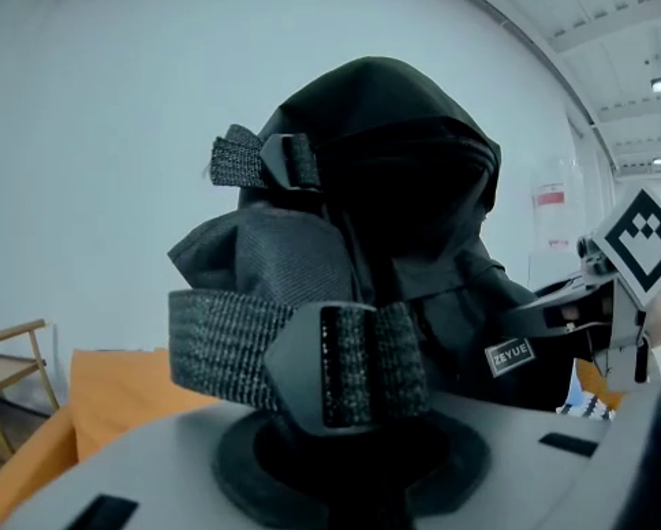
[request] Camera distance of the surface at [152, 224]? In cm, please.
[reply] 42.7 centimeters
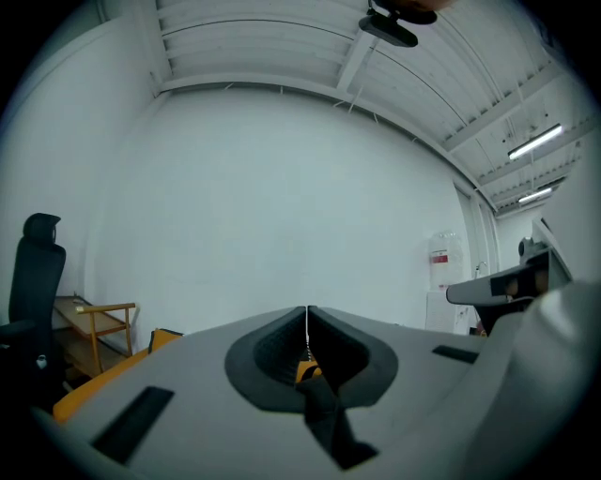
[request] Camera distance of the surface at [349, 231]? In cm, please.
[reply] 82.4 centimeters
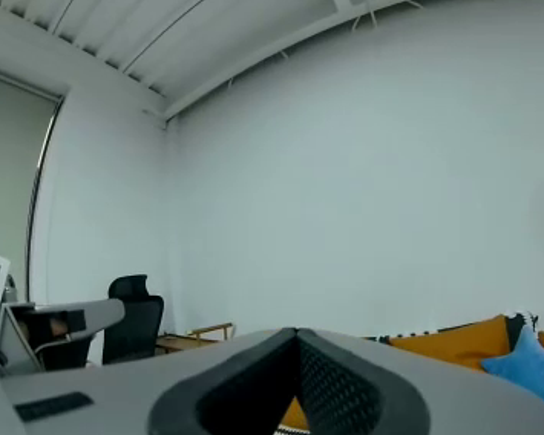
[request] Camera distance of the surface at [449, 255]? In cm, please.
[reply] 86.8 centimeters
